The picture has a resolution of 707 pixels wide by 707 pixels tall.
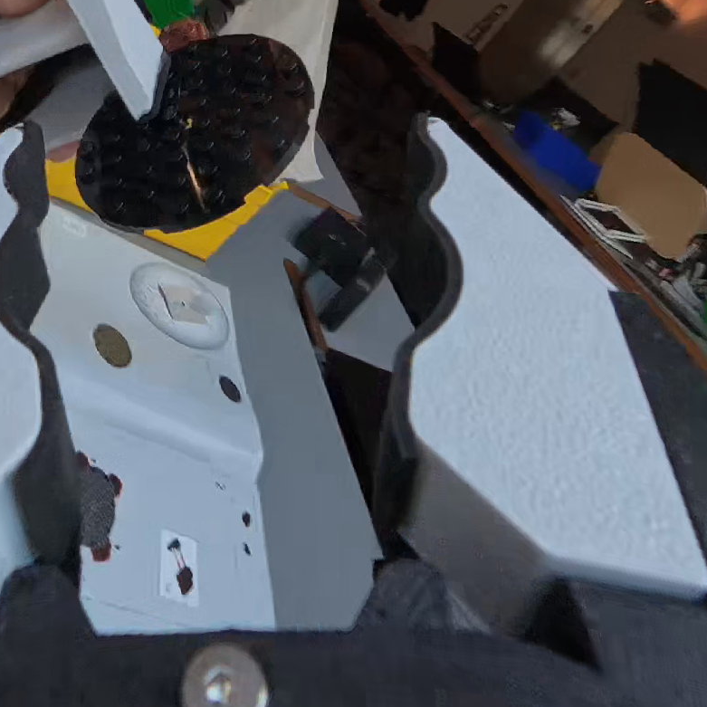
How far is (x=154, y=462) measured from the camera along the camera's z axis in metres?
0.430

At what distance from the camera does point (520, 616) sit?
0.075 metres

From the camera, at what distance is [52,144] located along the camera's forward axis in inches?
8.21

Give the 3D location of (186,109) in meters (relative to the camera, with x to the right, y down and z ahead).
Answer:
(-0.042, -0.063, 0.170)

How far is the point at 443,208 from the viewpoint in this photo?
0.106 metres

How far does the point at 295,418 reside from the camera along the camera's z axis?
22.00 inches

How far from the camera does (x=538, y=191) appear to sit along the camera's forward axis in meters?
2.121

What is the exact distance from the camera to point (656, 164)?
2092mm

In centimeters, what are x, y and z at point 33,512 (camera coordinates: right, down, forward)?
(-3.2, 1.5, 7.4)

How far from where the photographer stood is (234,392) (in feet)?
1.685

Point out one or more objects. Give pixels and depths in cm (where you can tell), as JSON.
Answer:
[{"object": "plate", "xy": [194, 142], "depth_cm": 16.5}, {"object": "brown brick", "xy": [183, 34]}]
